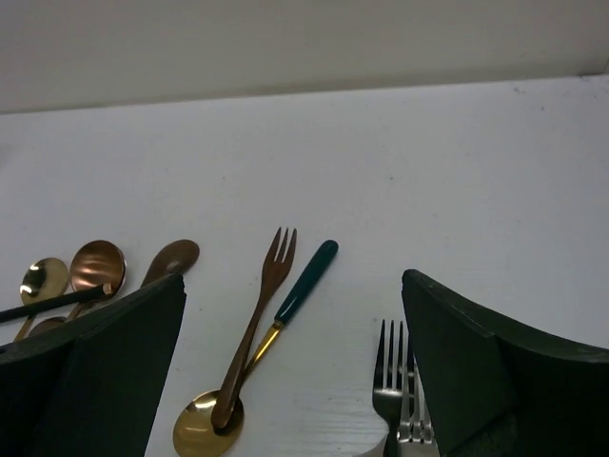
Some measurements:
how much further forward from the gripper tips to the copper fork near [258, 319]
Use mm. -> 49 mm.
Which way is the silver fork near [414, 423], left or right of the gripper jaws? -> Right.
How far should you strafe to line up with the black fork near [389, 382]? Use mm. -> Right 58 mm.
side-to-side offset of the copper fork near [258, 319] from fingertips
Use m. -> Left 0.030 m.
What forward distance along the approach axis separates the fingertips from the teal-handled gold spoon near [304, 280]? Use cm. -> 7.8 cm.
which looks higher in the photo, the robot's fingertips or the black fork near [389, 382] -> The robot's fingertips.
